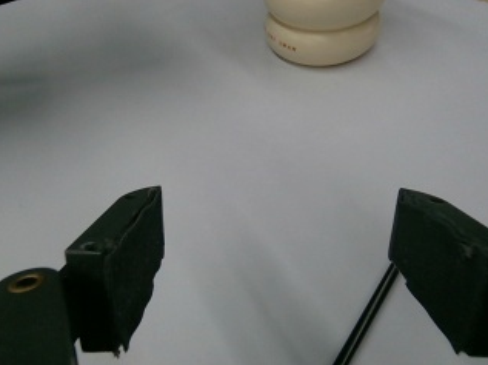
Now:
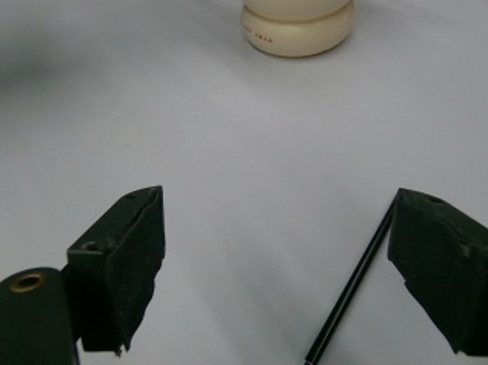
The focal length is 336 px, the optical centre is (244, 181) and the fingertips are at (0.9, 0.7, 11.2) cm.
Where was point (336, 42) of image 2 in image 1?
[359, 53]
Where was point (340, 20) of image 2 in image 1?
[365, 31]
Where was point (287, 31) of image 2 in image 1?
[311, 40]
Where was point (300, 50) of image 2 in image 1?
[323, 59]
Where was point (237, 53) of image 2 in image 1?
[259, 60]
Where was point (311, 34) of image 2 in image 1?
[335, 44]
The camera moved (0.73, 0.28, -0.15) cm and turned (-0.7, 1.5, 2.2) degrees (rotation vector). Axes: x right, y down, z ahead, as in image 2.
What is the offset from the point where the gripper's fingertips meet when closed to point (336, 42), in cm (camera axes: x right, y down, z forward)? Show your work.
Match in image 1: (359, 53)
Lens distortion: small
Corrected for the turn = (359, 53) rotated by (0.7, -1.5, -2.2) degrees = (345, 45)
Parallax in x = 345 − 336 = 9 px, too small to triangulate
Depth by eye ≈ 28.4 cm
Right of the camera ≈ 7.8 cm
Down from the camera ≈ -11.9 cm
Offset = (right, down, depth) − fingertips = (7.8, -11.9, 28.4) − (0.9, 0.7, 11.2) = (6.9, -12.6, 17.2) cm
If I closed now, would that point be between the fingertips? no
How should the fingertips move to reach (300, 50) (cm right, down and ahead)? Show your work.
Match in image 1: (323, 59)
Lens distortion: small
Corrected for the turn = (323, 59) rotated by (0.7, -1.5, -2.2) degrees = (309, 52)
Parallax in x = 309 − 300 = 9 px, too small to triangulate
Depth by eye ≈ 28.0 cm
Right of the camera = (x − centre x) × depth / focal length = (300 − 244) × 28.0 / 336 = 4.7 cm
Down from the camera = (y − centre y) × depth / focal length = (50 − 181) × 28.0 / 336 = -10.9 cm
Offset = (right, down, depth) − fingertips = (4.7, -10.9, 28.0) − (0.9, 0.7, 11.2) = (3.8, -11.6, 16.8) cm
If I closed now, would that point be between the fingertips? no
